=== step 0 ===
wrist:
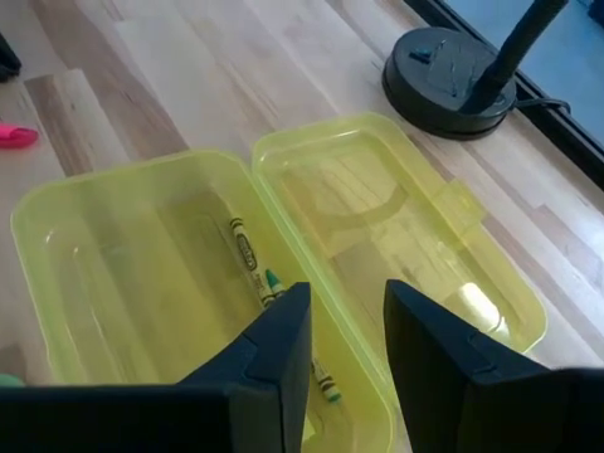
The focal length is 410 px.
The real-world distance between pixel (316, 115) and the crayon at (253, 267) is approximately 16.0 cm.
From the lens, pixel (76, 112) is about 31.9 cm away.
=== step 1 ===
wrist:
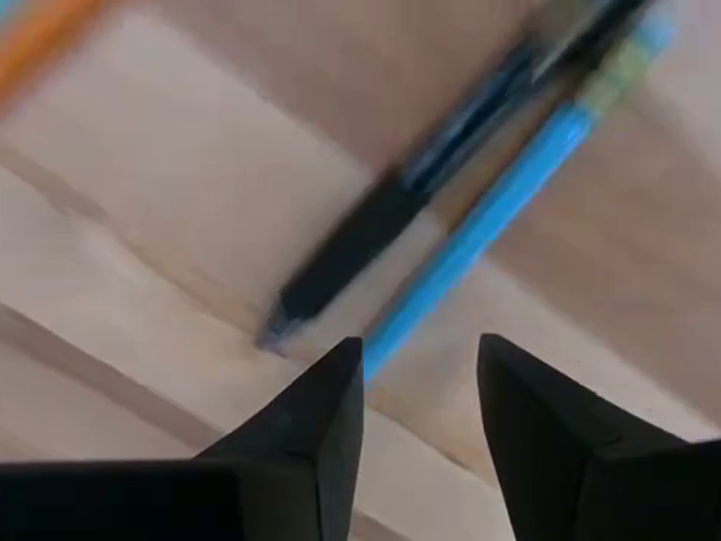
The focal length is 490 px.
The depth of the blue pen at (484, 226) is 10.0 cm.
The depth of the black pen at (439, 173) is 9.8 cm.
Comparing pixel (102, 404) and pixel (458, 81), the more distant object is pixel (102, 404).
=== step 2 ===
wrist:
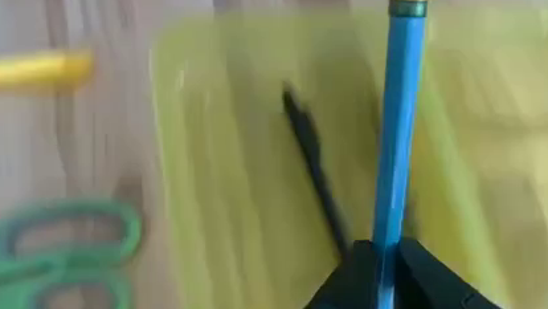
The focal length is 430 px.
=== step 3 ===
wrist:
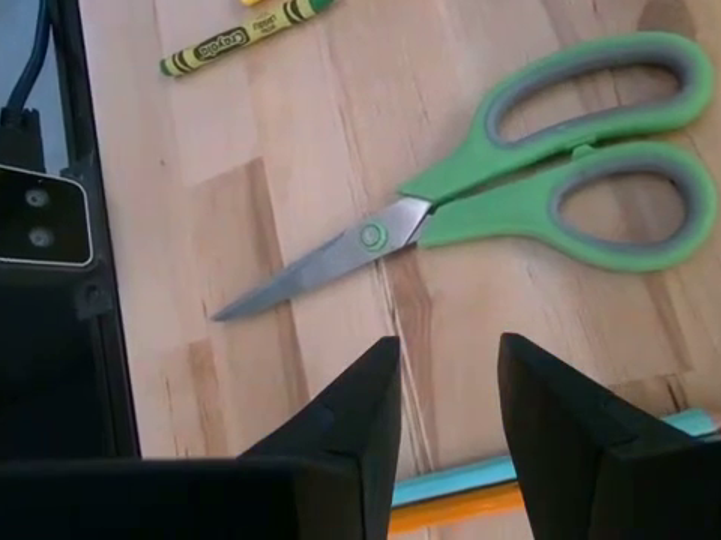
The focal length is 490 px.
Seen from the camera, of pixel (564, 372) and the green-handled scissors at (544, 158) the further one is the green-handled scissors at (544, 158).
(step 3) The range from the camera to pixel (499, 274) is 16.2 cm.
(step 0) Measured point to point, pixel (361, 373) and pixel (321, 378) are 2.7 cm apart.
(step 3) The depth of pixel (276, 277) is 19.9 cm.
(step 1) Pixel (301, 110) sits 9.7 cm from the camera.
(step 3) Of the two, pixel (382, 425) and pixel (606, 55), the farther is pixel (606, 55).
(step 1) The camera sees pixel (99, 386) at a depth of 14.1 cm.
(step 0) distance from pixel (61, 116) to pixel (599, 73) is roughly 269.9 cm
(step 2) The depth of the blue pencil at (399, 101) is 8.4 cm.
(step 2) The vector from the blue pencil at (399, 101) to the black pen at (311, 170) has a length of 16.4 cm.
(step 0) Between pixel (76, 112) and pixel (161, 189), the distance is 10.1 cm.
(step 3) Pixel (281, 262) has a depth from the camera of 20.2 cm.
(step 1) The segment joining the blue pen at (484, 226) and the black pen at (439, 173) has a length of 1.5 cm.
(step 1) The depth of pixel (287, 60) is 9.3 cm.
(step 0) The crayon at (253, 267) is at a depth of 27.5 cm.
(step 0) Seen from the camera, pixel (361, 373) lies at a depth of 23.1 cm.
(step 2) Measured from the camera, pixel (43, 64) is 26.5 cm away.
